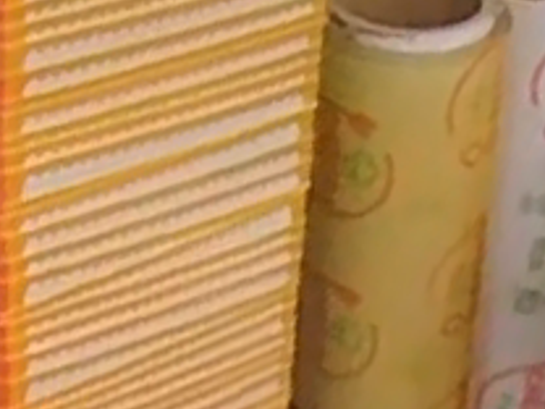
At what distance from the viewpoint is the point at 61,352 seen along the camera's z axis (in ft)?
2.402

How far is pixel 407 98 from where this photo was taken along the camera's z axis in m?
0.809

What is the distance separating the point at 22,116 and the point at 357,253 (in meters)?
0.272

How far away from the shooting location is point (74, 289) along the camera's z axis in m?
0.717

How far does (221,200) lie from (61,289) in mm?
93

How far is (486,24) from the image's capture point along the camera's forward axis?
815mm

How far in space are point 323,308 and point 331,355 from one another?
34 mm

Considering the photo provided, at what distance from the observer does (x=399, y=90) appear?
80.6cm

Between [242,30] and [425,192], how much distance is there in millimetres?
177

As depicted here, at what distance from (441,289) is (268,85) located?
0.682ft

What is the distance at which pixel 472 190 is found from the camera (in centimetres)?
85.4

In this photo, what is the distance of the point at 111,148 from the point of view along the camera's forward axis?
27.05 inches

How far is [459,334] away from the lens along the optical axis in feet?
3.036

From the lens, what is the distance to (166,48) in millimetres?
677

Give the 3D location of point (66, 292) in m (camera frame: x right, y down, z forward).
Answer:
(-0.093, 0.040, 0.713)

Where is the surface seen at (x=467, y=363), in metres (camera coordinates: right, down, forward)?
(0.114, 0.092, 0.946)

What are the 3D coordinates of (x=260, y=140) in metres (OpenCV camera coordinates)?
(-0.006, -0.030, 0.750)
